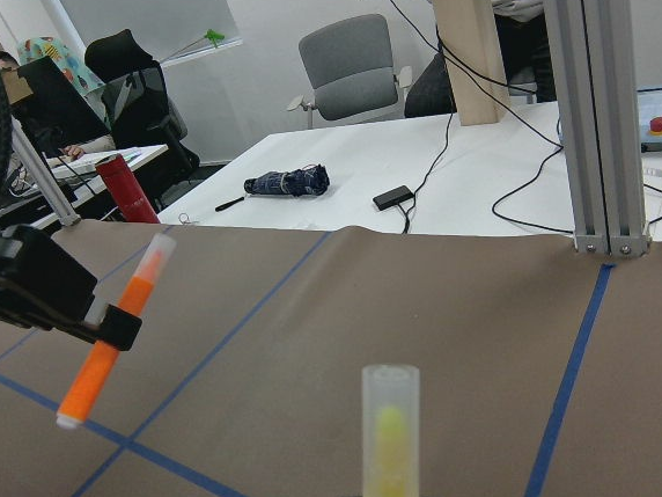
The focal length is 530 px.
<question>Which is closer to the camera if you compare point (90, 254) and point (54, 83)?</question>
<answer>Point (90, 254)</answer>
<question>how far away is point (330, 404) from point (318, 70)
No need to be exact.</question>
<answer>230 cm</answer>
<question>Estimate the distance that separates point (463, 223) and point (90, 254). No need to be exact.</question>
<answer>74 cm</answer>
<question>Point (597, 451) is it farther from camera than point (463, 223)? (yes/no)</question>
<answer>No</answer>
<question>Distance of point (330, 404) from the lens? No need to be exact.</question>
<answer>52 cm</answer>
